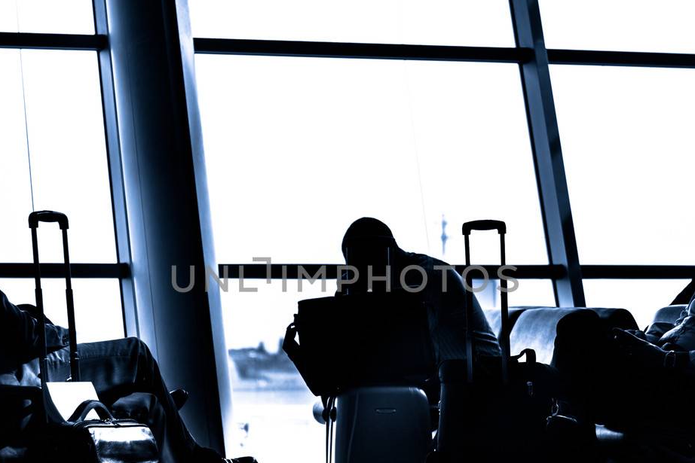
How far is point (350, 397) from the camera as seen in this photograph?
4831mm

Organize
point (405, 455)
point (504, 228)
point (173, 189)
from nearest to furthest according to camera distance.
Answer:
point (504, 228) → point (405, 455) → point (173, 189)

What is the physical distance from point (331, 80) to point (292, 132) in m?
0.38

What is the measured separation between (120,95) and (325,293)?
1.47 meters

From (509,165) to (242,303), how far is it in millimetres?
1748

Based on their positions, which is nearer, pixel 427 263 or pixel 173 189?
pixel 427 263

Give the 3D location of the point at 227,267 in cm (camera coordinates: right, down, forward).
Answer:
(-61, 18, 687)

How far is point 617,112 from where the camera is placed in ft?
25.7

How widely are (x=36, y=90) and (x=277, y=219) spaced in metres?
1.39

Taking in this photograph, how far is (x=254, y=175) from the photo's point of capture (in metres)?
7.16

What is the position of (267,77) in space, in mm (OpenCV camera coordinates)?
(-424, -819, 7244)

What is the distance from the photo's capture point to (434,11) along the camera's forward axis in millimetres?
7667

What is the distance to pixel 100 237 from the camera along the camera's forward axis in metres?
6.82

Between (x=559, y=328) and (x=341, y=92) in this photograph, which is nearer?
(x=559, y=328)

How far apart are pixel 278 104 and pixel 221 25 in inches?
20.3

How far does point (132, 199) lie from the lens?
6712mm

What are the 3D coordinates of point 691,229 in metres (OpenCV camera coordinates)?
(1.98, -0.01, 7.81)

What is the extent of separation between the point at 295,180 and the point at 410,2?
127 centimetres

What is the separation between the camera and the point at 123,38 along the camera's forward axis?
22.2ft

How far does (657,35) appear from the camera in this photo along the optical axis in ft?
26.3

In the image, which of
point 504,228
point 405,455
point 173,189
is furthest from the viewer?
point 173,189

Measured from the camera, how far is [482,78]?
762cm
